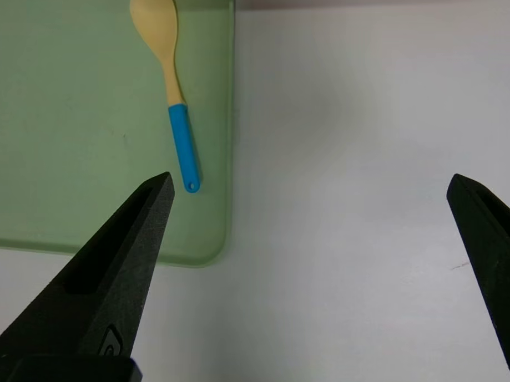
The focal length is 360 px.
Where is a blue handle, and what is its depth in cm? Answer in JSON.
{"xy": [177, 110], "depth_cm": 30.8}
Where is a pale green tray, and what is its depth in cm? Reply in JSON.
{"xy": [46, 133], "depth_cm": 35.3}
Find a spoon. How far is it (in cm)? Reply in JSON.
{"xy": [160, 37], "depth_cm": 31.3}
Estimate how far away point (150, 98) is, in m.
0.327
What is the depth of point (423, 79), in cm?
28.4
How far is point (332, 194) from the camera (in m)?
0.306
